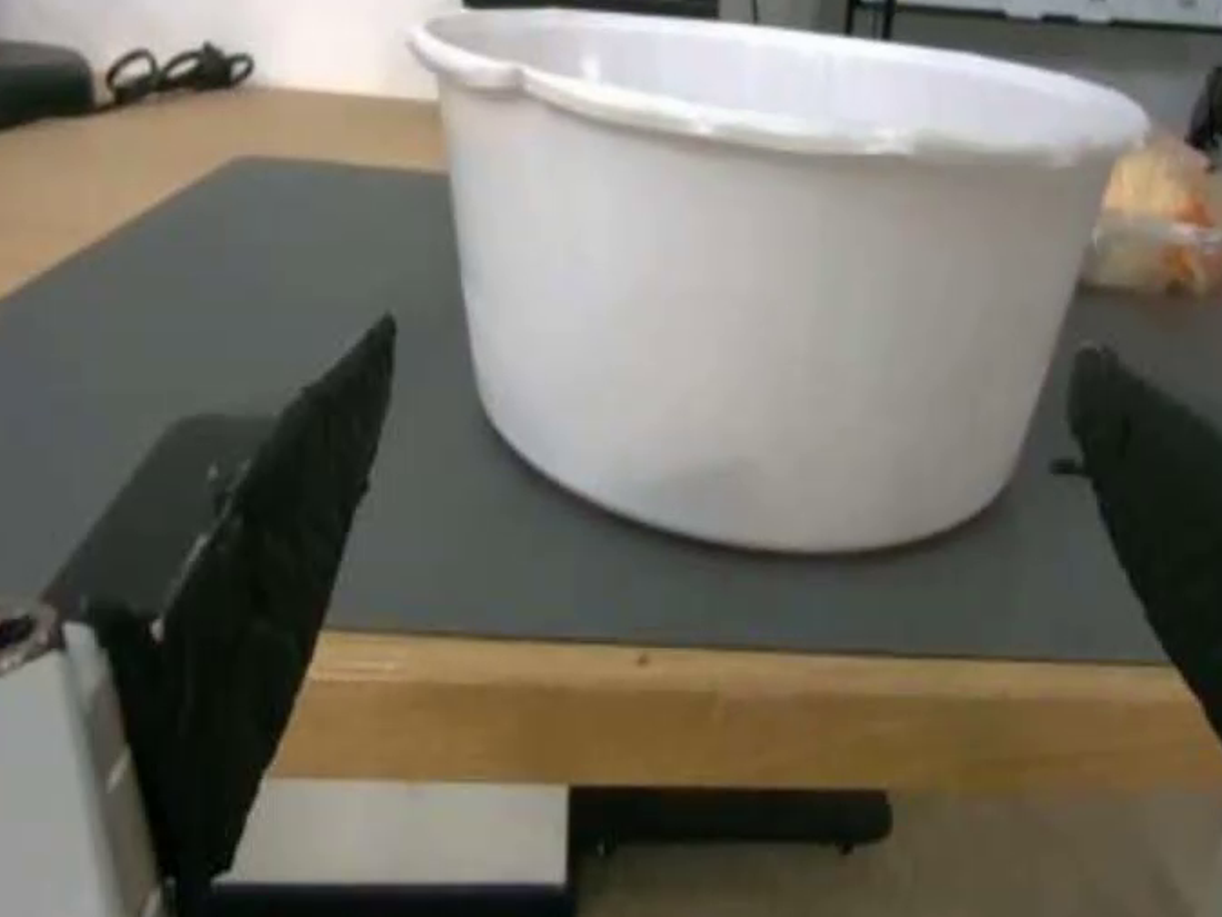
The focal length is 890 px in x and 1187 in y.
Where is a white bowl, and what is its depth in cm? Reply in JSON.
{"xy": [772, 260], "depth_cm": 20.8}
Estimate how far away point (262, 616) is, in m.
0.094
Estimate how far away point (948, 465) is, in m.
0.245
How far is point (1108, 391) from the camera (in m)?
0.116
